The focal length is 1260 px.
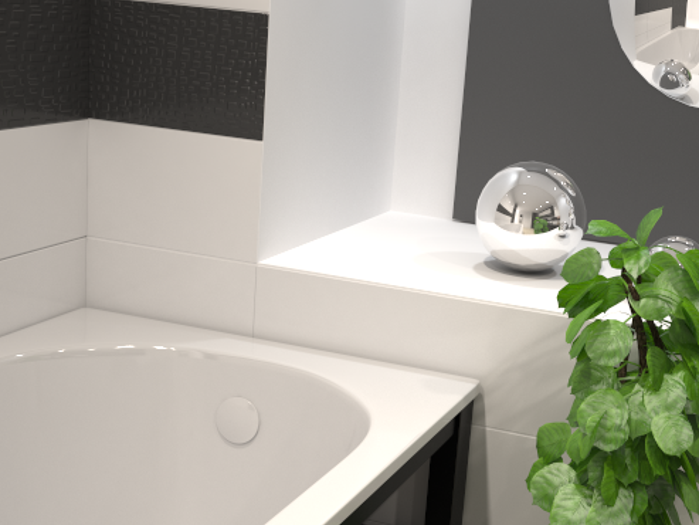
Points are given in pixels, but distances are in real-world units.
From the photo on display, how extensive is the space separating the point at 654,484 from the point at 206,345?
41.2 inches

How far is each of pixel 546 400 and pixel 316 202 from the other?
83cm

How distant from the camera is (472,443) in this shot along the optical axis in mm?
2759

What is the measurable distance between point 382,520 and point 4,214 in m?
1.07

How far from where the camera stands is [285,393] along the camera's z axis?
8.95 ft

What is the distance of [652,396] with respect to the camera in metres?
2.25

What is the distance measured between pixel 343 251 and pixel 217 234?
0.33 m

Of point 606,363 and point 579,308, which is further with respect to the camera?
point 579,308

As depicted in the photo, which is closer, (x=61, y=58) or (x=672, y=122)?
(x=61, y=58)

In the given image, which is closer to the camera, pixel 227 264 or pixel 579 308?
pixel 579 308

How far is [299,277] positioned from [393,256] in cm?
30

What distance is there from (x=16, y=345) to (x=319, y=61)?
3.18 feet

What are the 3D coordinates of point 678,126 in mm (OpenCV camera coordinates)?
(864, -356, 3262)

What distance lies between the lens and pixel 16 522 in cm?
270

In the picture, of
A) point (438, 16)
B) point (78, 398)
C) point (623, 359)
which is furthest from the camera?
point (438, 16)

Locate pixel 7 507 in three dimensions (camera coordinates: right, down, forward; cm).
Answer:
(-72, 51, 268)

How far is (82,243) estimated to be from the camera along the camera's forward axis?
3.04 meters

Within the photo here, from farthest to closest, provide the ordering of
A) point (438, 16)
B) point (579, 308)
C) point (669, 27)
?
point (438, 16), point (669, 27), point (579, 308)

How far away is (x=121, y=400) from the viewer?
281 centimetres

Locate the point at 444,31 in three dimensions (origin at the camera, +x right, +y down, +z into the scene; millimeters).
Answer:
(265, -638, 3493)

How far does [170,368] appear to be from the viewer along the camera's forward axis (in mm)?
2813

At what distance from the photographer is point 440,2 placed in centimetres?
348

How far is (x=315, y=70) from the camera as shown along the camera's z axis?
9.94 feet
